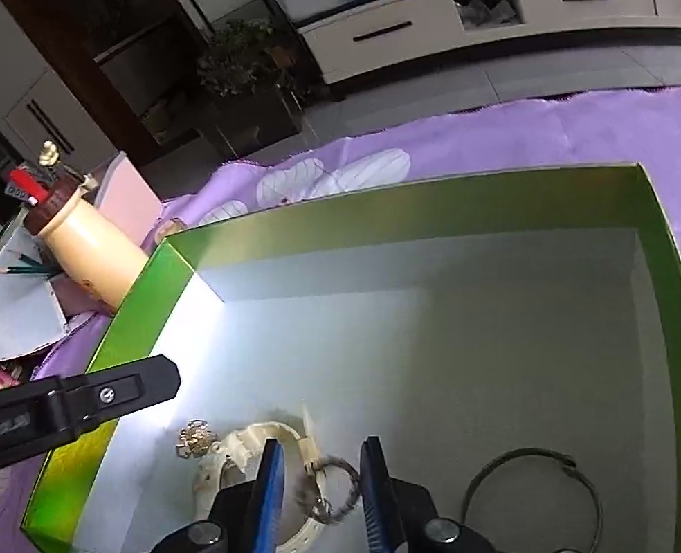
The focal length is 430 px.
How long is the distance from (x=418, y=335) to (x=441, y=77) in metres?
1.588

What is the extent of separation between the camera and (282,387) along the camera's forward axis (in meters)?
0.234

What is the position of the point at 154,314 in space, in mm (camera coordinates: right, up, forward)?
(-118, -21, 252)

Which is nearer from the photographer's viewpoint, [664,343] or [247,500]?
[247,500]

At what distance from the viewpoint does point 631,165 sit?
0.467 feet

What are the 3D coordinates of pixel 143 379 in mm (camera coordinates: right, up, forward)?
(-75, -37, 146)

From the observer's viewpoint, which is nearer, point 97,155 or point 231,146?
point 231,146

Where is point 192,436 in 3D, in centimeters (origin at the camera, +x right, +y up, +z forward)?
(-8.3, -8.7, 21.5)

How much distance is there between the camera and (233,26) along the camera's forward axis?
1.614 meters

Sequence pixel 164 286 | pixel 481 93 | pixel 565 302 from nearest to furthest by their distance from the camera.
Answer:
pixel 565 302 → pixel 164 286 → pixel 481 93

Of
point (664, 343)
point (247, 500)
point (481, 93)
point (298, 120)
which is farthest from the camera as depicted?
point (298, 120)

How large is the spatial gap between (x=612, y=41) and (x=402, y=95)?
3.100 feet

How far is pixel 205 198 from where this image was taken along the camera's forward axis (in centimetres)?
45.1

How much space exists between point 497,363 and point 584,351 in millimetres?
43

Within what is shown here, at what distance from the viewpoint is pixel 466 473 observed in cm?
15.9

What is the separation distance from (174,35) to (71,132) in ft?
4.518

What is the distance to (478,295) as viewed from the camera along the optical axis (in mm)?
218

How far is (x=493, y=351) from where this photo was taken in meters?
0.193

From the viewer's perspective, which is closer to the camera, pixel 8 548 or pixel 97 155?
pixel 8 548

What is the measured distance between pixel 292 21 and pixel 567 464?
1.753 metres

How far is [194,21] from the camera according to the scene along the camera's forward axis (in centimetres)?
171.7

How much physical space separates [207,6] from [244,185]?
5.862ft

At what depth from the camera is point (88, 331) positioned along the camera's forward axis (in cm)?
39.1
